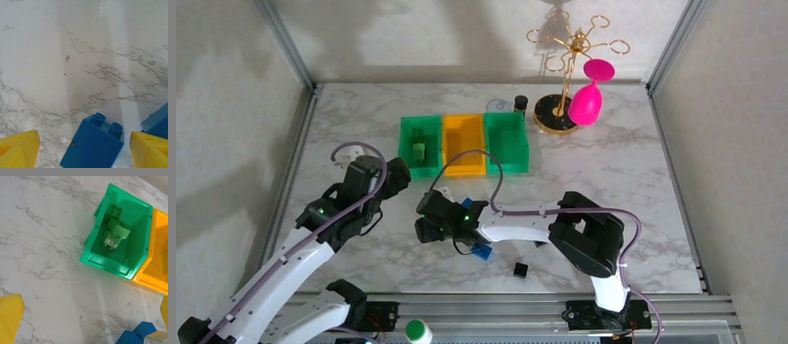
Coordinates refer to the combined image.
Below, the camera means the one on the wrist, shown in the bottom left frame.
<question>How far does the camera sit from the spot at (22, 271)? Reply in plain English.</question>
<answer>The estimated depth of the spot at (22, 271) from the camera is 268 millimeters.</answer>
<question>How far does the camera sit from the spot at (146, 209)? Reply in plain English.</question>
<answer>The estimated depth of the spot at (146, 209) from the camera is 317 millimeters.</answer>
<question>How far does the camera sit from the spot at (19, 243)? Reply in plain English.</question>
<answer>The estimated depth of the spot at (19, 243) from the camera is 283 millimeters.</answer>
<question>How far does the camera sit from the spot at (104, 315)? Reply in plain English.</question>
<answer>The estimated depth of the spot at (104, 315) from the camera is 286 millimeters.</answer>
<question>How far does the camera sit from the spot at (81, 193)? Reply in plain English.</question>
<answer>The estimated depth of the spot at (81, 193) from the camera is 369 millimeters.</answer>
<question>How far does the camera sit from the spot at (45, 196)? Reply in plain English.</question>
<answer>The estimated depth of the spot at (45, 196) from the camera is 335 millimeters.</answer>
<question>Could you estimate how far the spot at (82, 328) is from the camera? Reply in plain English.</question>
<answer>The camera sees the spot at (82, 328) at a depth of 267 millimeters.</answer>
